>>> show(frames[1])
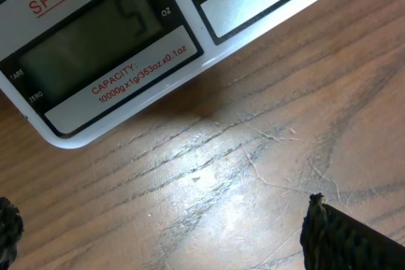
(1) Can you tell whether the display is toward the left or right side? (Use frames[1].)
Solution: left
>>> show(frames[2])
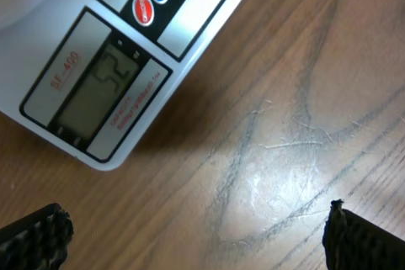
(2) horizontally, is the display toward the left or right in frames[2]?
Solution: left
